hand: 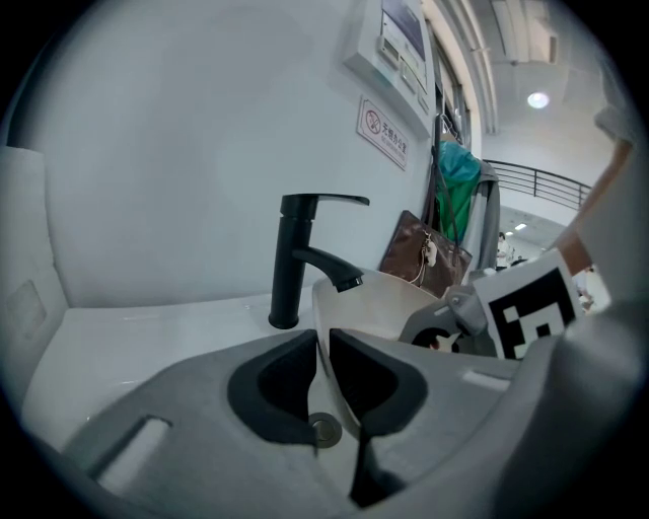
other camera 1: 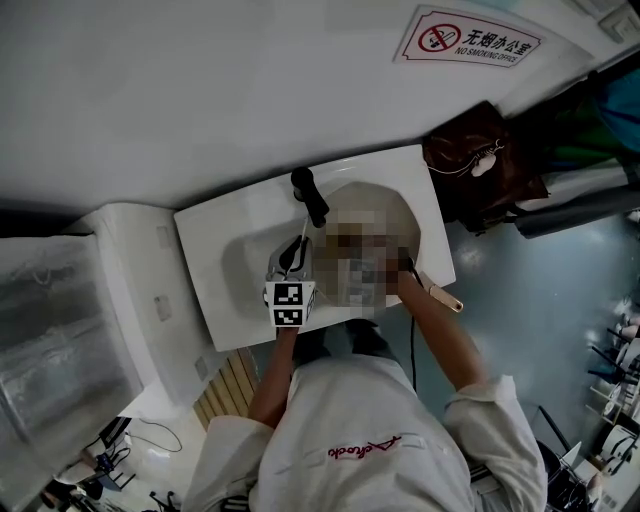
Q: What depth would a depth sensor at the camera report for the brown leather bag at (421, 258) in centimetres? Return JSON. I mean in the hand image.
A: {"result_cm": 44.5}
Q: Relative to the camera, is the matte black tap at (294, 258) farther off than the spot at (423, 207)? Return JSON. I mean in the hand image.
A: {"result": false}
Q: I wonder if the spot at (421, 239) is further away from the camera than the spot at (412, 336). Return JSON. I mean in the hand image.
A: {"result": true}
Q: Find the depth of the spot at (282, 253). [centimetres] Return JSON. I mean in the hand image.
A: {"result_cm": 17.0}
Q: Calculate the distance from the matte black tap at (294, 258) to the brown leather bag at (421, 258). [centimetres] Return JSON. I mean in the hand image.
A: {"result_cm": 44.4}
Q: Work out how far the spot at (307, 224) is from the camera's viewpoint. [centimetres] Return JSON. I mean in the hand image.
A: {"result_cm": 16.3}
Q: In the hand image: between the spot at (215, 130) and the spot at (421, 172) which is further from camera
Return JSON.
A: {"result": "spot at (421, 172)"}
